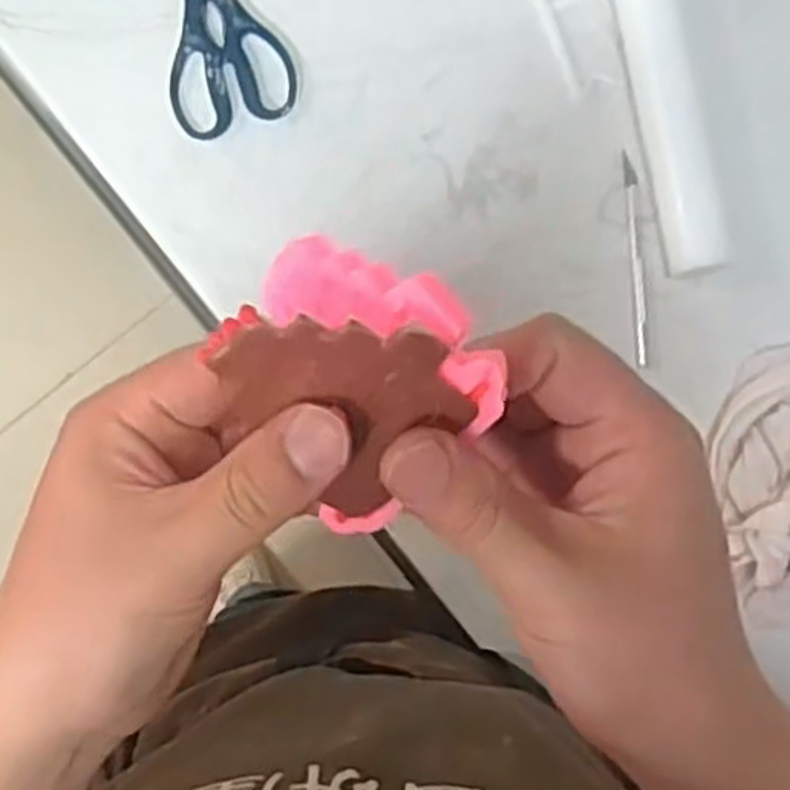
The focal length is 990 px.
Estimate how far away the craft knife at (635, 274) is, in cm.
61.5
